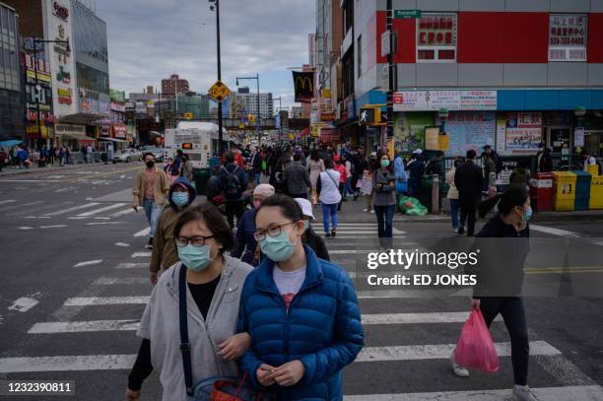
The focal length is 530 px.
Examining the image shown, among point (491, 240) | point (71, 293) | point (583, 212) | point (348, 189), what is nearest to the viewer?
point (491, 240)

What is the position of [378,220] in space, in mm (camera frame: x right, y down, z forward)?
(1620, 413, 11039)

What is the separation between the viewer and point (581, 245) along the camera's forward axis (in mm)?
11188

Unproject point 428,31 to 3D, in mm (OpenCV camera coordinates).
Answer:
(5708, -7641, 23766)

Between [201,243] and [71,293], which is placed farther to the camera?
[71,293]

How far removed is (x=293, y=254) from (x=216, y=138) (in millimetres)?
35589

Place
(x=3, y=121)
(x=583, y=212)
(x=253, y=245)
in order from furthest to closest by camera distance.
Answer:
(x=3, y=121), (x=583, y=212), (x=253, y=245)

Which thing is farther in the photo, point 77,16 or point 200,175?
point 77,16

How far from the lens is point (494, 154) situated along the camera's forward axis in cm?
1870

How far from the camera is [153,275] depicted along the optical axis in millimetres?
5461

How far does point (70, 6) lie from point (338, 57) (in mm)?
46580

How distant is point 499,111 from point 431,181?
9.91 m

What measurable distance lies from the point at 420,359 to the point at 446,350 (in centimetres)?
43

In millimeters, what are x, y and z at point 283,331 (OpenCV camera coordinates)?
(-91, 655, 2635)

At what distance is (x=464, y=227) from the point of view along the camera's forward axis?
46.1 feet

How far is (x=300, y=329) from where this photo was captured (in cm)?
262

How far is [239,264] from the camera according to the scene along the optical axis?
2957 mm

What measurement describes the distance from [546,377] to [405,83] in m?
20.3

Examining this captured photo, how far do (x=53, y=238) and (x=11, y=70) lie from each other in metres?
50.7

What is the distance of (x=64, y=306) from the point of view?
291 inches

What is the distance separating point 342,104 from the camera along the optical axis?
38.2 metres

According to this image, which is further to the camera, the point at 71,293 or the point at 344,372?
the point at 71,293

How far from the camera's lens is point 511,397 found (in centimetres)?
465
